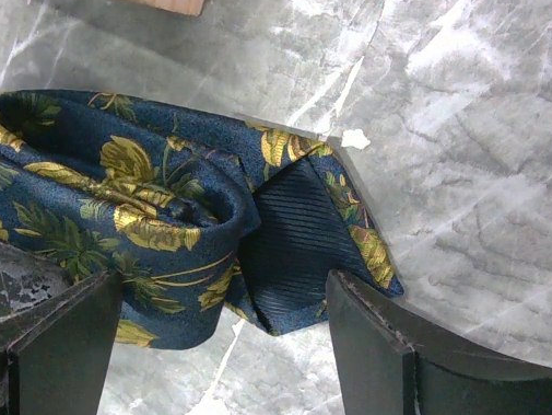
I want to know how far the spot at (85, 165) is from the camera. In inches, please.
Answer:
Approximately 5.9 inches
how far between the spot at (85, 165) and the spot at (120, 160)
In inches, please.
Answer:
Approximately 0.6 inches
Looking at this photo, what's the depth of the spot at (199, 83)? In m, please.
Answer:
Approximately 0.170 metres
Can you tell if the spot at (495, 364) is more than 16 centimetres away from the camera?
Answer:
No
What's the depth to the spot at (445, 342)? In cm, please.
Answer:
Approximately 8.7 centimetres
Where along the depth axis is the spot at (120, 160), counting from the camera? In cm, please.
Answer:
Approximately 16.2 centimetres
